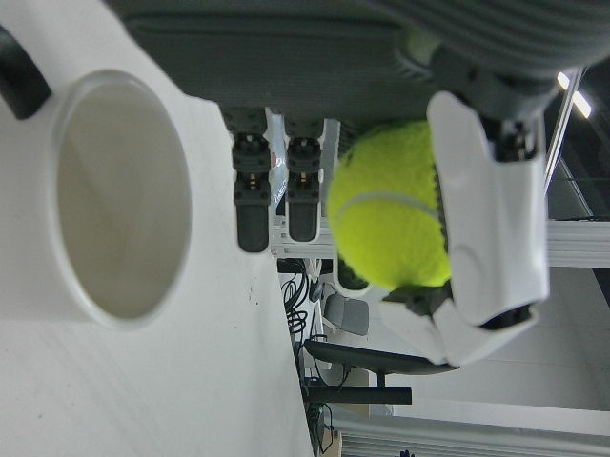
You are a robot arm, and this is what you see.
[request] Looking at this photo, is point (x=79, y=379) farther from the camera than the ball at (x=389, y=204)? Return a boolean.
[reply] true
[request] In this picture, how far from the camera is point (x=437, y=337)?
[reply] Close to 103 mm.
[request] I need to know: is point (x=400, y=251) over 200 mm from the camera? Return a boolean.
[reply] false
